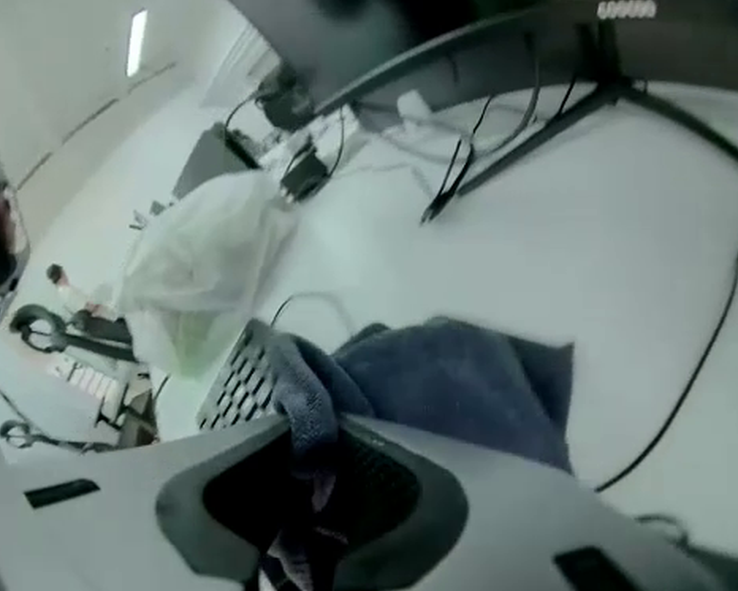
### Depth-wise, which is further back, point (384, 99) or the cloth at (458, 382)?
A. the cloth at (458, 382)
B. point (384, 99)
B

### I'd like to know which is nearer the camera: point (279, 103) or point (347, 163).
A. point (347, 163)
B. point (279, 103)
A

### need distance the cloth at (458, 382) to point (230, 135)
A. 77.0 cm
B. 128.2 cm
A

### Could you tell me how far apart point (141, 154) and point (390, 183) really are?
A. 280.3 cm
B. 447.4 cm
B

### How far does point (230, 135) lie from the point of view of this shot?
A. 52.4 cm
B. 105.3 cm
A

### Compare the depth of point (390, 183) and point (167, 116); which is closer to the camera?
A. point (390, 183)
B. point (167, 116)
A

### Now find how far point (167, 116) is from point (279, 103).
A. 329.6 cm
B. 221.7 cm
A

### How far back from the lens is point (141, 154)?
A. 231.4 cm
B. 338.4 cm
C. 158.3 cm
A

